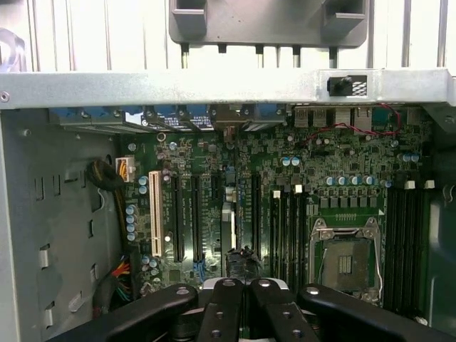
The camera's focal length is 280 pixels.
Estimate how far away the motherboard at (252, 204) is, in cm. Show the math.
Physical span ≈ 31.0 cm
Opposite edges: (126, 202), (422, 209)
Span in pixels = √((422 − 126)² + (209 − 202)²) = 296 px
Depth = focal length × physical span / span in pixels = 280 × 31.0 / 296 = 29.3 cm
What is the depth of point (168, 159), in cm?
28.7
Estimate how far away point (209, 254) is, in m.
0.29
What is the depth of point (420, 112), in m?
0.26
